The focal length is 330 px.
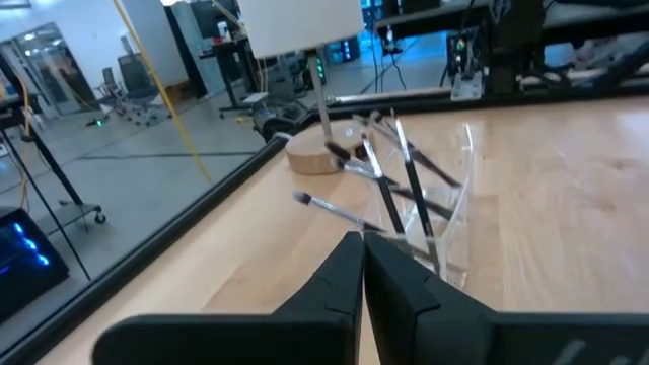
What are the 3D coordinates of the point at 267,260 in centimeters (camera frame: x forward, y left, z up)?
(32.7, 6.0, -7.4)

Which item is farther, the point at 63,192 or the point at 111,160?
the point at 111,160

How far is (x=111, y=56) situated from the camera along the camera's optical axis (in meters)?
4.962

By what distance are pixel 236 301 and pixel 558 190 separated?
327mm

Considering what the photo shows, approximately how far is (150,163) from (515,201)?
388.2cm

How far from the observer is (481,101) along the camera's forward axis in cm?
56.1

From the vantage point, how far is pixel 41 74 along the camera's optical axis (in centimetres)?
449.9

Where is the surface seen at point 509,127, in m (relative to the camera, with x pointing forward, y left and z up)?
(0.479, -0.268, 0.086)

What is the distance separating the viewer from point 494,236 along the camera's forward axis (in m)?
0.288

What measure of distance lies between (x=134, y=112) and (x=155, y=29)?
1.324 m

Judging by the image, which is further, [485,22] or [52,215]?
[52,215]

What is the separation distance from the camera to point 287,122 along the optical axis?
64.5 cm

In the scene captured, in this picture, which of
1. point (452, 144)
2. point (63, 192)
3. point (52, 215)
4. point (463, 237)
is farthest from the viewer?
point (63, 192)

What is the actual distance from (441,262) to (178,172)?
10.720 ft

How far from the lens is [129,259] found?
1.158 ft

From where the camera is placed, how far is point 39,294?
1881 mm

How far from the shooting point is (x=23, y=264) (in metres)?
1.831
